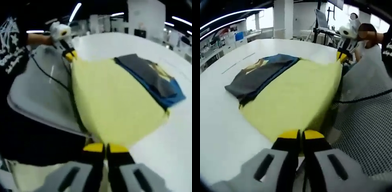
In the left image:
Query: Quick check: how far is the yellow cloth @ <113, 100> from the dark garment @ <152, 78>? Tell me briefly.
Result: Around 198 mm, point to point.
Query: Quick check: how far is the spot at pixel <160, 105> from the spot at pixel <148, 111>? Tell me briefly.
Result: Around 60 mm, point to point.
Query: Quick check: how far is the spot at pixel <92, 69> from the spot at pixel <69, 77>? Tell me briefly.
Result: Around 111 mm, point to point.
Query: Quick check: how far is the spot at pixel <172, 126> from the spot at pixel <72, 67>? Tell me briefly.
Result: Around 352 mm, point to point.
